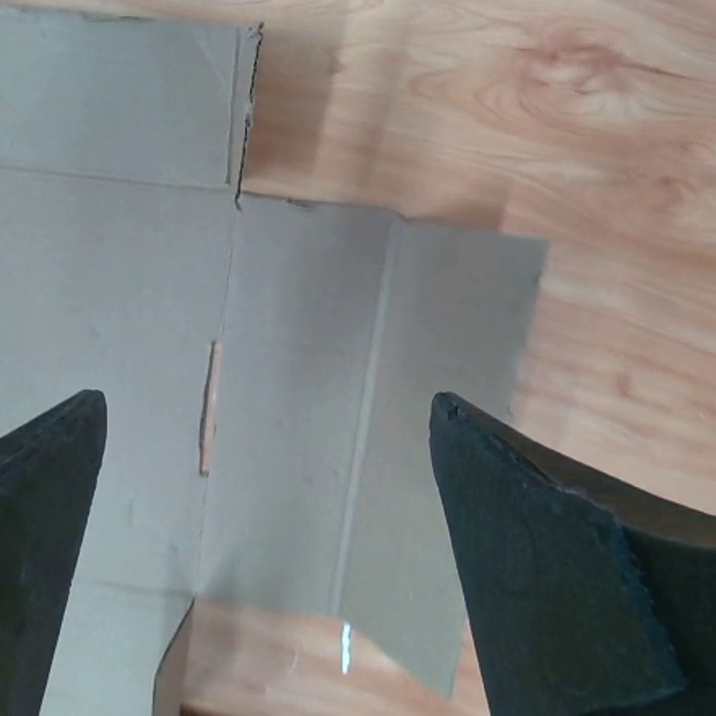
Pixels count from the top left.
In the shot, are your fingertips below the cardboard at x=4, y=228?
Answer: Yes.
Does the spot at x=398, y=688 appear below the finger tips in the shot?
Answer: Yes.
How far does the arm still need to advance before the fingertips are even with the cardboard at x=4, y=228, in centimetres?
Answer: Around 11.5 centimetres forward.
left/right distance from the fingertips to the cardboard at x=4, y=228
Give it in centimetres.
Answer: From here, 10.3 centimetres to the left.
